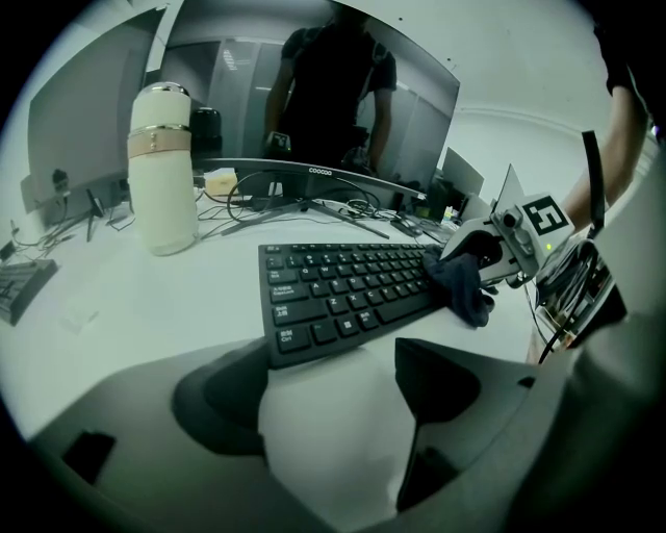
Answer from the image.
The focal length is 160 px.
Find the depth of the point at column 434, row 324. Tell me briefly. About 148 mm from the camera.
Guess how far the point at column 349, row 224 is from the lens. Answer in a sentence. That's 366 mm.
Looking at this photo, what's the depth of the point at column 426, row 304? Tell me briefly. Around 158 mm.
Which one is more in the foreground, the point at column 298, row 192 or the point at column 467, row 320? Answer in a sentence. The point at column 467, row 320 is nearer.
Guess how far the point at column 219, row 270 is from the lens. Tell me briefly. Somewhere near 153 mm.
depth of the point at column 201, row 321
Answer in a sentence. The point at column 201, row 321 sits about 101 mm away.
